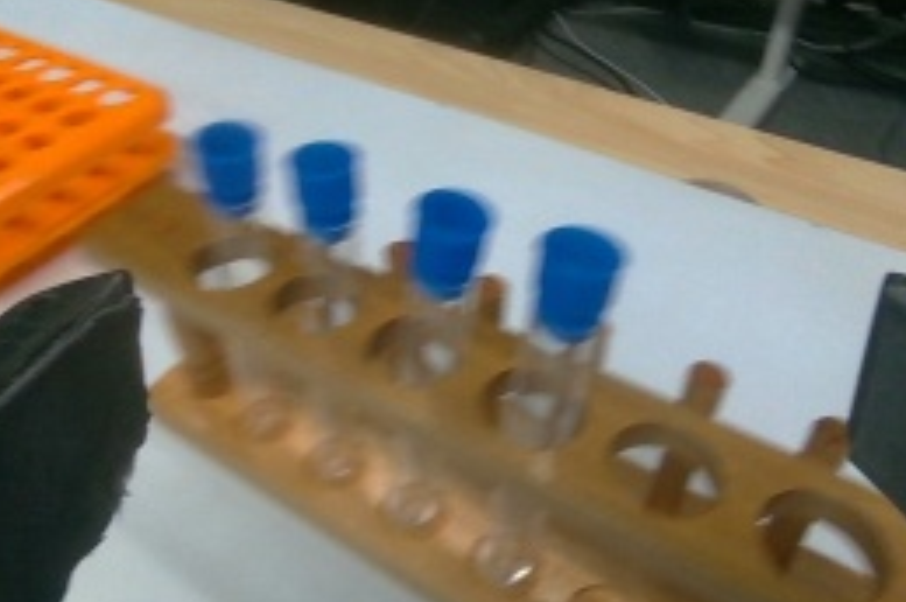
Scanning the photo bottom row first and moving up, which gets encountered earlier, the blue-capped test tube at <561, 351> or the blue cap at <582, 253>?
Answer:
the blue-capped test tube
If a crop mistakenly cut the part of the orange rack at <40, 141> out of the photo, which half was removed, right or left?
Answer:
left
